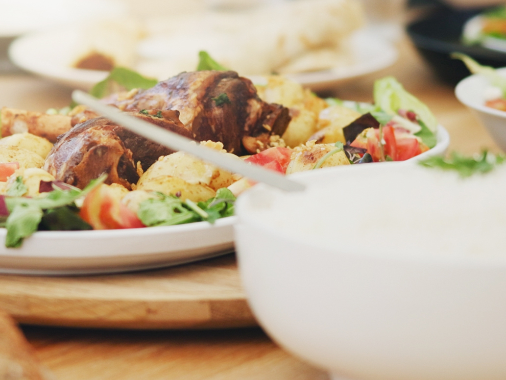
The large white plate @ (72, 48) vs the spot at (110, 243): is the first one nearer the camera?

no

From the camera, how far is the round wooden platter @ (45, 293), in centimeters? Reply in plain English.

The estimated depth of the round wooden platter @ (45, 293) from the camera is 76.6 centimeters.

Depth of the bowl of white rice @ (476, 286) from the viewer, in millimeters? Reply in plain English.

From the lens, the bowl of white rice @ (476, 286) is about 623 millimeters away.

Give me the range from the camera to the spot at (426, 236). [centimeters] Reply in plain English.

The spot at (426, 236) is at a depth of 64.6 centimeters.

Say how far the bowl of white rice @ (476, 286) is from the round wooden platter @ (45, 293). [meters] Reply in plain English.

Between the bowl of white rice @ (476, 286) and the round wooden platter @ (45, 293), the distance is 0.227 meters.

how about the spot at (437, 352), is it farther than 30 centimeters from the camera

yes

